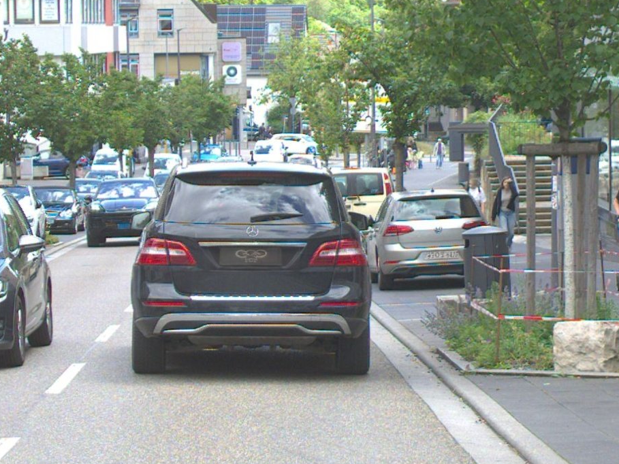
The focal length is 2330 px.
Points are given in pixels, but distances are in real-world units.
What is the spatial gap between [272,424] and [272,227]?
311cm

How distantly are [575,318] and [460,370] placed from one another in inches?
97.7

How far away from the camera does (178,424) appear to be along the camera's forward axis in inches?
586

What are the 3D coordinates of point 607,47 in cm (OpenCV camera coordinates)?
(254, -157, 1996)

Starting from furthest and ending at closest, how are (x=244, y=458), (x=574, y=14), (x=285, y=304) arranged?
(x=574, y=14)
(x=285, y=304)
(x=244, y=458)

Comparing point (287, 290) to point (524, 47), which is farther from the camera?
point (524, 47)

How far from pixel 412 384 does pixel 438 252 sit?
1576 cm

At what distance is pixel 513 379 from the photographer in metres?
18.2

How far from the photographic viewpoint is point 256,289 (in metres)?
17.7

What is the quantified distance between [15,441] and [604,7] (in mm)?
7462

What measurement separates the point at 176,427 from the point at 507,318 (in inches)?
247

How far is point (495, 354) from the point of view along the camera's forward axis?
1952cm

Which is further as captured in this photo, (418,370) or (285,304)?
(418,370)

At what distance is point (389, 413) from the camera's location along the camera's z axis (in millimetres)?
15709

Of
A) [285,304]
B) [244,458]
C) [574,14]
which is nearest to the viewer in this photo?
[244,458]

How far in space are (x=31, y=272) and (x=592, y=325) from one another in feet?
16.9

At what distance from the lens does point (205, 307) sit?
17253mm

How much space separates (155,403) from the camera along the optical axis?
1623 centimetres

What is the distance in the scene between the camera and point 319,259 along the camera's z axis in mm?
17724

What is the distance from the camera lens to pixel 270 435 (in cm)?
1430

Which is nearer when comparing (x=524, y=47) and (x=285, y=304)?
(x=285, y=304)

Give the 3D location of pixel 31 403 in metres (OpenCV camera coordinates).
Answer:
(-1.96, 1.20, 16.43)

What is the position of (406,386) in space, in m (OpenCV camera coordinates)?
(0.74, 1.18, 17.91)
